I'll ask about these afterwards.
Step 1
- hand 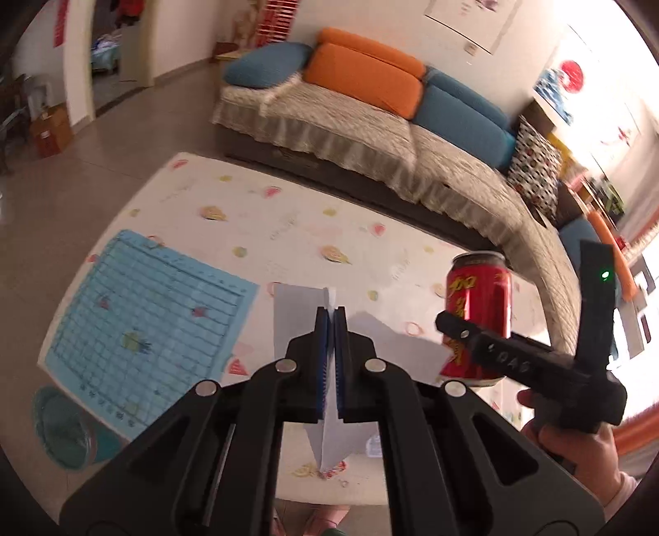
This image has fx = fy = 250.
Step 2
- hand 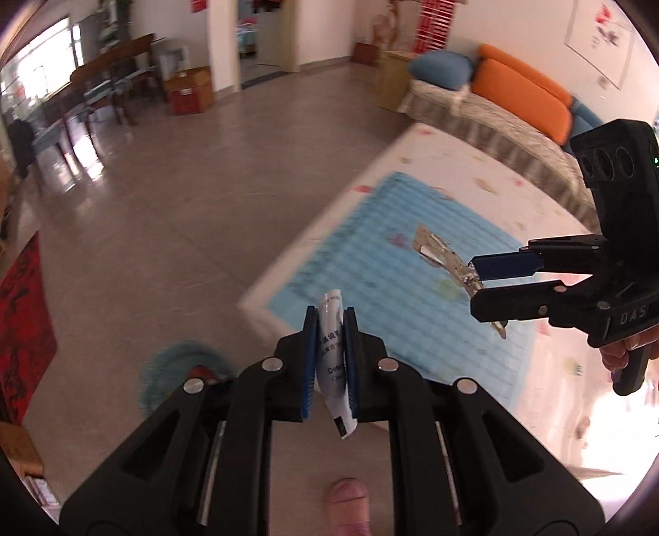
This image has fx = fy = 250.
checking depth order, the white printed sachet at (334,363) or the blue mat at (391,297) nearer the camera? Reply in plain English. Between the blue mat at (391,297) and the white printed sachet at (334,363), the nearer to the camera turns out to be the white printed sachet.
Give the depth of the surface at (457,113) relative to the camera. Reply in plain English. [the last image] From where the picture was taken, the surface at (457,113) is about 0.951 meters away.
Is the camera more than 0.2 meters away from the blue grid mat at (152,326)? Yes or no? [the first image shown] Yes
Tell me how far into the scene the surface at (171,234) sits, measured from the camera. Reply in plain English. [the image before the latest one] The distance between the lens and the surface at (171,234) is 0.450 meters.
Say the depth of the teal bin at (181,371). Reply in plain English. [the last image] Judging by eye, the teal bin at (181,371) is 0.436 meters from the camera.
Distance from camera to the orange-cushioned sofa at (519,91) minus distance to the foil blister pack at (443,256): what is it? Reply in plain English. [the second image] The orange-cushioned sofa at (519,91) is farther from the camera than the foil blister pack at (443,256) by 0.857 meters.
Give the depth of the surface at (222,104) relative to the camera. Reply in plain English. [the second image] The distance between the lens and the surface at (222,104) is 1.598 meters.
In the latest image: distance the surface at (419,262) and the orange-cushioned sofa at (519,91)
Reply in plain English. A string stretched from the surface at (419,262) to the orange-cushioned sofa at (519,91) would measure 1.689 meters.
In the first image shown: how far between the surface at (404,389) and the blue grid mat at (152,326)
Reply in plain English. A straight line from the surface at (404,389) to the blue grid mat at (152,326) would be 0.432 meters long.
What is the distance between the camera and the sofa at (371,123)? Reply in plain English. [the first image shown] Judging by eye, the sofa at (371,123) is 1.125 meters from the camera.
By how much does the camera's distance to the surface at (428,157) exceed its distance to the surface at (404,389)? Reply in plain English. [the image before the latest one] The distance from the camera to the surface at (428,157) minus the distance to the surface at (404,389) comes out to 1.067 meters.
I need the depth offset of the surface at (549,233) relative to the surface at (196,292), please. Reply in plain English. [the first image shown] The front-to-back separation from the surface at (196,292) back to the surface at (549,233) is 0.823 meters.
